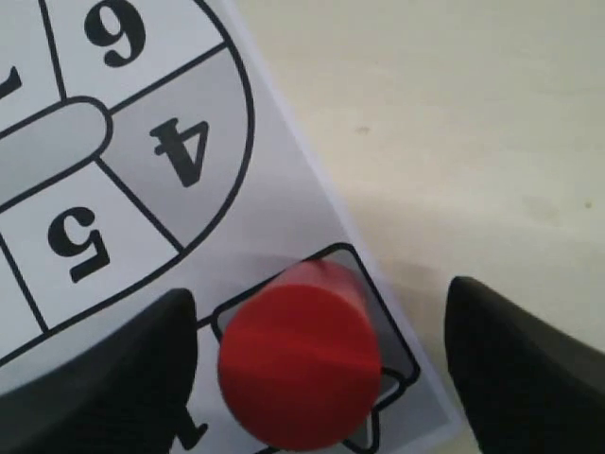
Input: Distance of the paper board at 141,189 from the lens? [cm] No need to be exact. Number only. Not visible? Then just say "missing".
Output: 16
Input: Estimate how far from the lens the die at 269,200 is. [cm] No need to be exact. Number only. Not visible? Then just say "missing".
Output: missing
